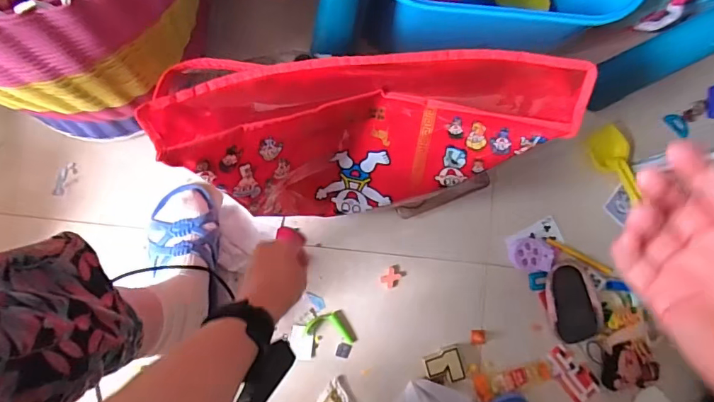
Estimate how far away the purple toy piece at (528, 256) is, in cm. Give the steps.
Edge pixels: (508, 254), (555, 254)
Actual span ≈ 7.6 cm
Apparent span = 555 − 508 = 47 px
Focal length ≈ 450 px
Distance from the camera = focal length × actual span ÷ apparent span = 450 × 7.6 ÷ 47 = 72.8 cm
